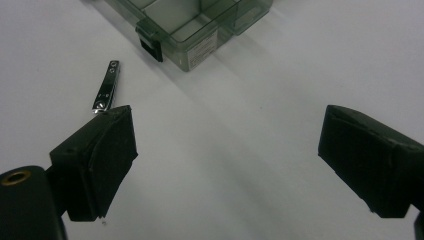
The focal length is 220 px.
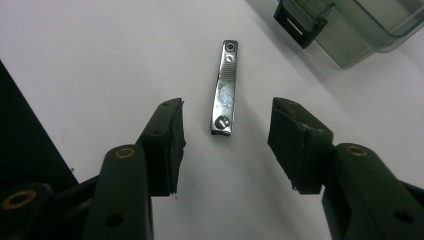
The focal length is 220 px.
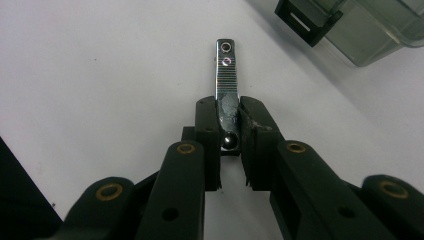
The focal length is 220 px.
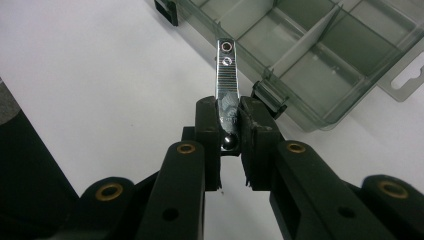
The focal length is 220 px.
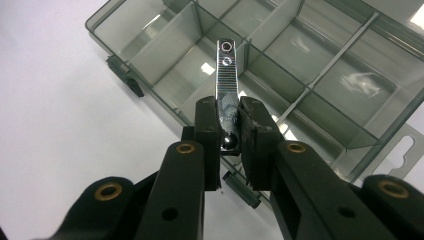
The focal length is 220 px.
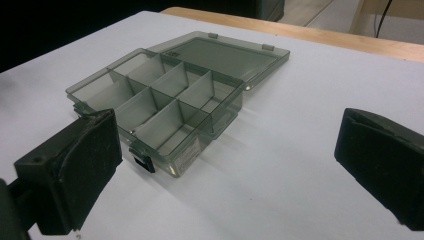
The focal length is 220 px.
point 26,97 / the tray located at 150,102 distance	24.3 cm.
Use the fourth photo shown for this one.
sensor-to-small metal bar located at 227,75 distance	9.6 cm.
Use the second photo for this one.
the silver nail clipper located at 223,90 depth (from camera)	12.2 cm.
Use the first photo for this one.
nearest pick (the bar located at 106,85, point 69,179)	Point 69,179.
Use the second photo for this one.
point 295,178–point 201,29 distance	10.3 cm.
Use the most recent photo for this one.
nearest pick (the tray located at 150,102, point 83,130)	Point 83,130.
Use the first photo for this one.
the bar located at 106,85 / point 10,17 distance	14.8 cm.
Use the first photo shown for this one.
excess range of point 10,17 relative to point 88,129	15.2 cm.
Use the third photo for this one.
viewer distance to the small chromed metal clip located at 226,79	9.5 cm.
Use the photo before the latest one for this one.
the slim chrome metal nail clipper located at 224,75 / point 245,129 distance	2.7 cm.
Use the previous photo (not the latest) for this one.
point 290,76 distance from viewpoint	12.9 cm.
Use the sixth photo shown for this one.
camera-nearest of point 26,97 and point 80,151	Point 80,151.
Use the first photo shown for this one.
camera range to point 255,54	21.1 cm.
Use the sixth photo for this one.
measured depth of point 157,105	28.5 cm.
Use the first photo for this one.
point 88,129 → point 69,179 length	1.8 cm.
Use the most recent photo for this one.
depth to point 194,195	20.5 cm.
